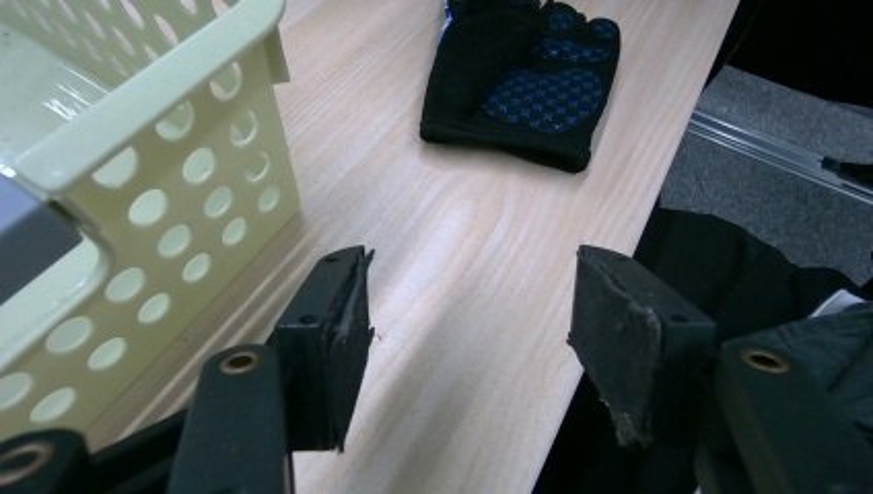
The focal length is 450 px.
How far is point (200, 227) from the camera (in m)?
0.119
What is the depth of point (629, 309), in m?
0.077
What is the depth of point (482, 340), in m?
0.145
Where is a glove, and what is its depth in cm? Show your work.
Position in the image: (521, 73)
Edges: (435, 59), (606, 96)
Size in pixels = √((606 - 435)² + (96 - 59)²) = 175 px
True size ≈ 7.6 cm
Depth = focal length · true size / size in pixels = 450 · 7.6 / 175 = 19.5 cm
